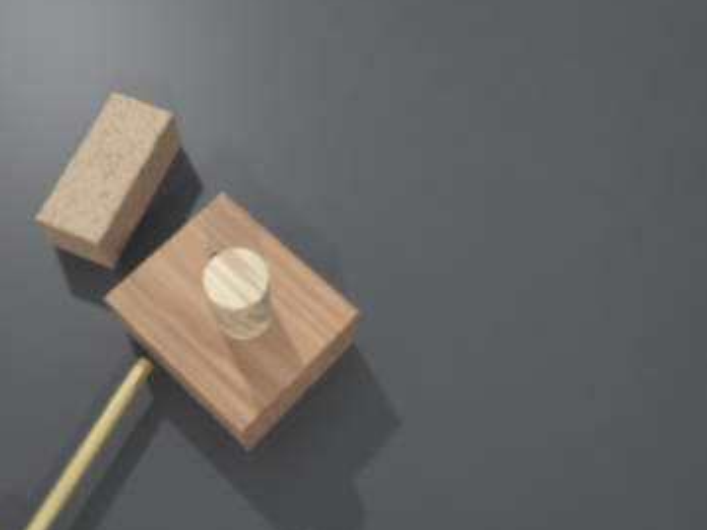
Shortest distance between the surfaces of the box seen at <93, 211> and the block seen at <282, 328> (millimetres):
22
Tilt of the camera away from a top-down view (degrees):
23
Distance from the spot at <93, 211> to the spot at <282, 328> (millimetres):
86
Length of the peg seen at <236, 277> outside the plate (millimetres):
31
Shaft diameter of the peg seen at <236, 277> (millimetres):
19
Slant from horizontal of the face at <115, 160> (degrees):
0
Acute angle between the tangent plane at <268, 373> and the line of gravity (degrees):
90
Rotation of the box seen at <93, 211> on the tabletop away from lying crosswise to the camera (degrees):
69
